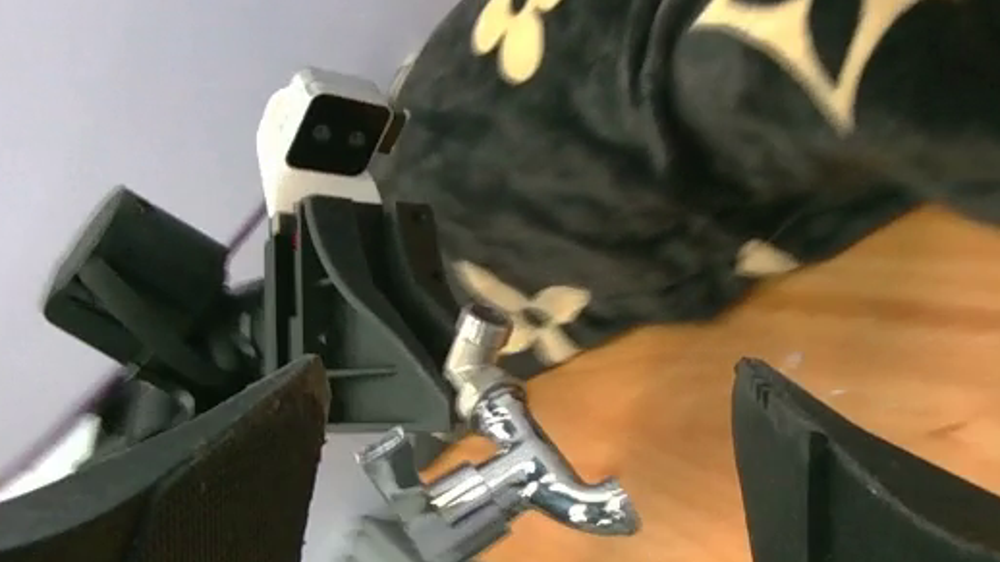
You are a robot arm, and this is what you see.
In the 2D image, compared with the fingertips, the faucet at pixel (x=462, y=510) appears lower.
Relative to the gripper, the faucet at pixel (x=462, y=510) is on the left.
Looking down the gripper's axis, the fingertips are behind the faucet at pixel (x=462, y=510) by 29 millimeters.
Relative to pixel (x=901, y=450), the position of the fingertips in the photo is higher.
